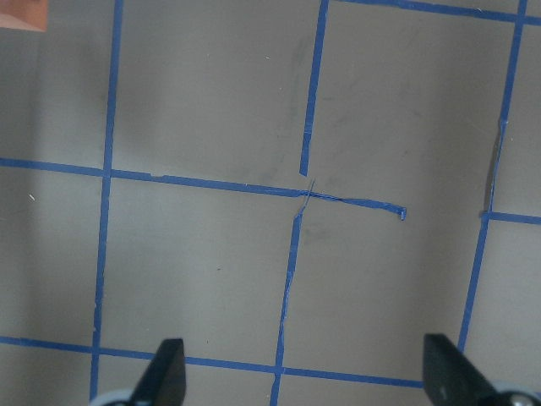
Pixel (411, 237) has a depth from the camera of 50.0 centimeters.
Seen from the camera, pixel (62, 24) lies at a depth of 46.8 centimeters.
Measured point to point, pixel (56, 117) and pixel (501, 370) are 66.2 centimeters apart.
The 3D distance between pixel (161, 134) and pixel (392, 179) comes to 29.2 centimeters.
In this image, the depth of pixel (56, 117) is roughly 48.2 centimeters.
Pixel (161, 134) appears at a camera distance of 48.4 centimeters.
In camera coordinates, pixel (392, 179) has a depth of 49.1 centimeters.
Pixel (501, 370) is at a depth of 52.2 centimeters.
